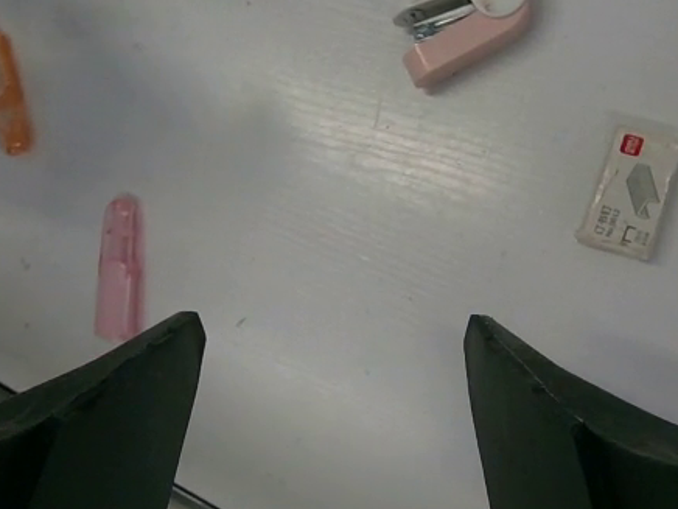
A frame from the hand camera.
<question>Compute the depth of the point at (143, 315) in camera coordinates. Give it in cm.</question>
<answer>~37.3 cm</answer>
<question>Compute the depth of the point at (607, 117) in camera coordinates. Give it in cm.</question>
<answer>~27.9 cm</answer>
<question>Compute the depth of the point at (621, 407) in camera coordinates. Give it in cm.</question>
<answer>~8.8 cm</answer>
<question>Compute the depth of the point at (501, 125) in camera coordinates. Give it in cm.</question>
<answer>~29.6 cm</answer>
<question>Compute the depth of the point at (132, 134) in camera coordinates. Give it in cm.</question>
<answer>~37.3 cm</answer>
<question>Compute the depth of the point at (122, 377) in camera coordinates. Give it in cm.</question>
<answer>~10.3 cm</answer>
